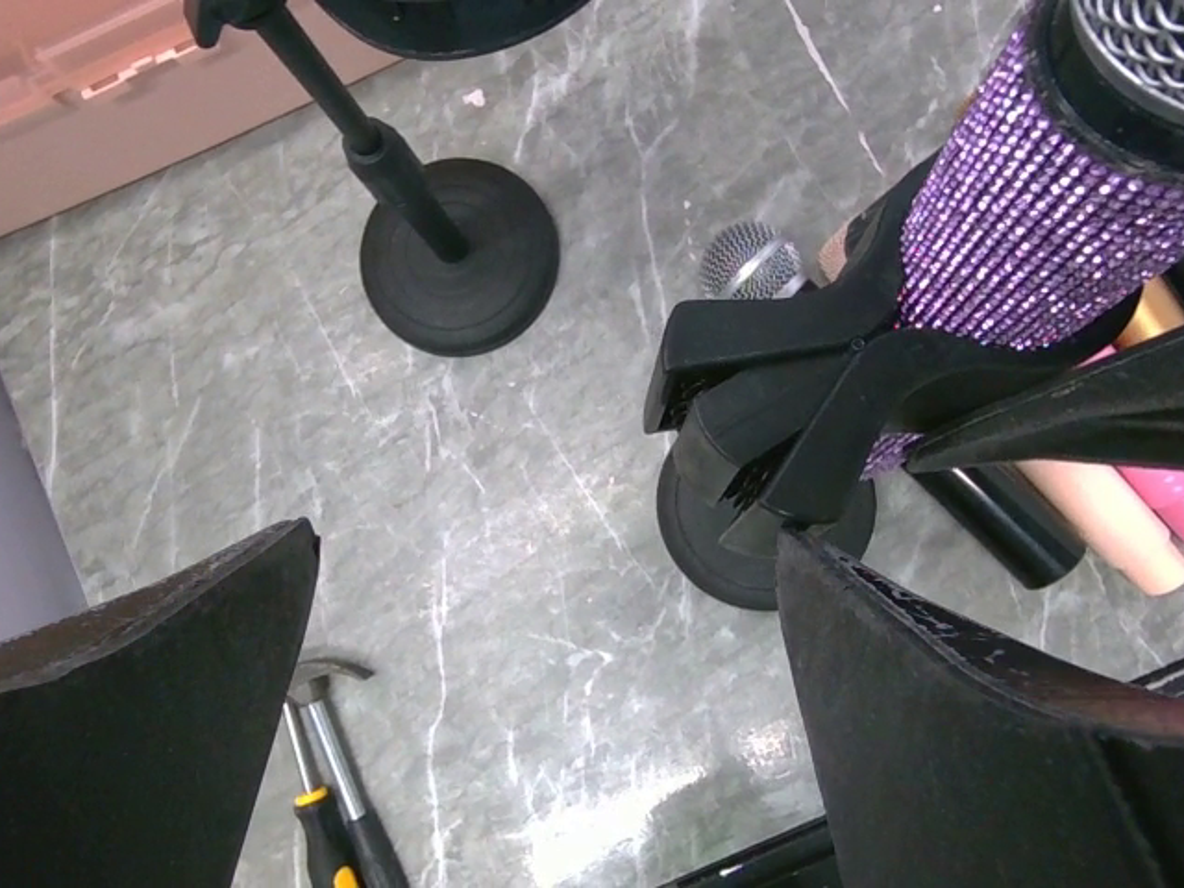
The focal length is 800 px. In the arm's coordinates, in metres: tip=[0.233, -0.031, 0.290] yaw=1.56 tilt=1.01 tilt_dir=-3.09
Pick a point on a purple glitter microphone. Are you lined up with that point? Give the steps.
Purple glitter microphone: pixel (1060, 211)
Where the gripper would land if lowered vertically: (617, 543)
Gap right in the image ≈ 0.085 m
Gap up in the image ≈ 0.053 m
Image right, in the arm's axes = (cos(yaw), sin(yaw)) = (cos(1.56), sin(1.56)) = (0.011, 1.000)
Image up, in the arm's axes = (-sin(yaw), cos(yaw)) = (-1.000, 0.011)
Move = gap right × image right + gap up × image up = 0.085 × (0.011, 1.000) + 0.053 × (-1.000, 0.011) = (-0.052, 0.086) m
Target = tip + move = (0.233, -0.031) + (-0.052, 0.086) = (0.181, 0.055) m
Distance to move = √((-0.052)² + 0.086²) = 0.100 m
Lined up (within 0.02 m)? 0.100 ≥ 0.02, so no
